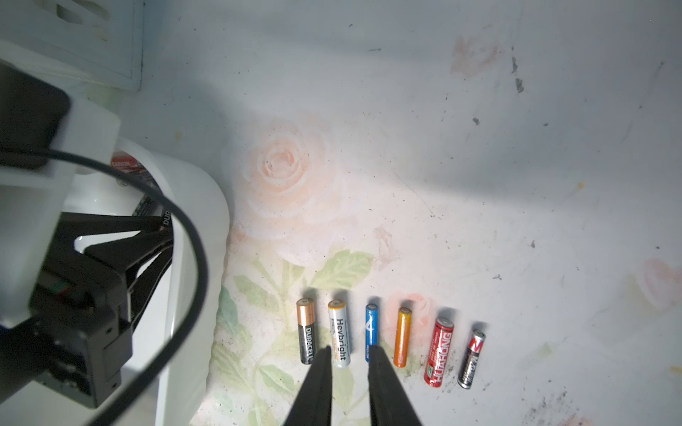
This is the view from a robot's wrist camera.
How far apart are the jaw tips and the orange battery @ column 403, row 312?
10.0cm.
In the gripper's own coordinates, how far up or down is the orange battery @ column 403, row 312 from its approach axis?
Down by 5.4cm.
